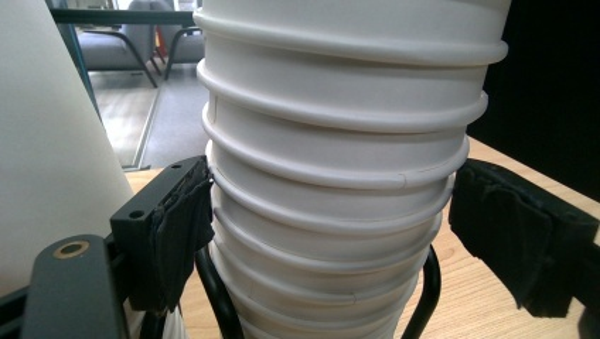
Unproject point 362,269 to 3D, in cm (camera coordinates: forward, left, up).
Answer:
(7.3, -1.5, -2.4)

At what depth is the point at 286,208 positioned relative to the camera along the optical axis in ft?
0.227

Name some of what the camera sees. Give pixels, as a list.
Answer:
- white wall [50,141]

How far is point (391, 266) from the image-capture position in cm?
7.6

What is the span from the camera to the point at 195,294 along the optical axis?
25.8cm

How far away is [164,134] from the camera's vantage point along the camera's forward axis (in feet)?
6.819

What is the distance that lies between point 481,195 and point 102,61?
332.7cm

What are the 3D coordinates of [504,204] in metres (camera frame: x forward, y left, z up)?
(0.078, -0.053, -0.009)

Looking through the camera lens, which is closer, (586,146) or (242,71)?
(242,71)

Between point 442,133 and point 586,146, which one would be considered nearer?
point 442,133

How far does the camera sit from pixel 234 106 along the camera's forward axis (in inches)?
2.64

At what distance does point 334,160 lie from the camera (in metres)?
0.062

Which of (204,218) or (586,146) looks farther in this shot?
(586,146)

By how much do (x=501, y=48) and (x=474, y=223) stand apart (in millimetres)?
49

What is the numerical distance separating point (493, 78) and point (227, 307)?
1.517 metres

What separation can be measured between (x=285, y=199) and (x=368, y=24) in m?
0.039

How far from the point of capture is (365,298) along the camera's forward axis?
0.261 ft

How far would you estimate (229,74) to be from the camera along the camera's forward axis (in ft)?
0.213
